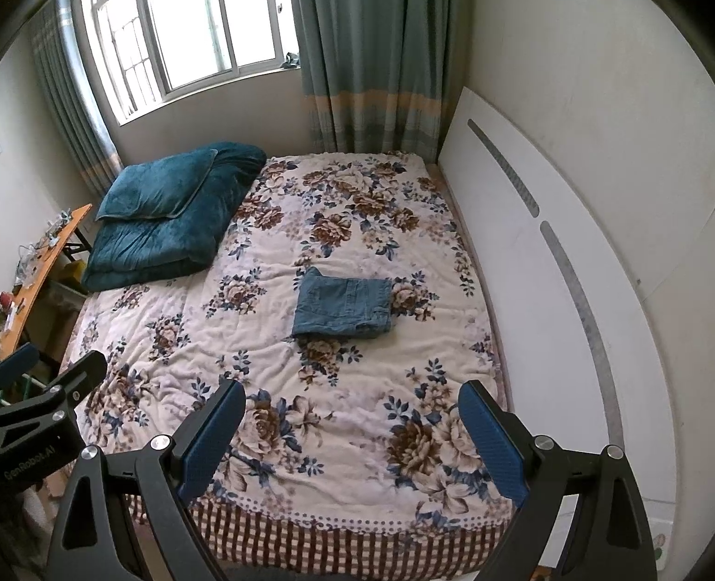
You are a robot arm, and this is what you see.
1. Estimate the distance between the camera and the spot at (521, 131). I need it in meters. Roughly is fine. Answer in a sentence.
Seen from the camera, the spot at (521, 131) lies at a depth of 0.73 m.
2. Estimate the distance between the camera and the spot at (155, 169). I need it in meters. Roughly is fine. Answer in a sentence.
Seen from the camera, the spot at (155, 169) lies at a depth of 1.02 m.
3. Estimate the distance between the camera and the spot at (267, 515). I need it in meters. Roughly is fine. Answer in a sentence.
Seen from the camera, the spot at (267, 515) lies at a depth of 0.52 m.
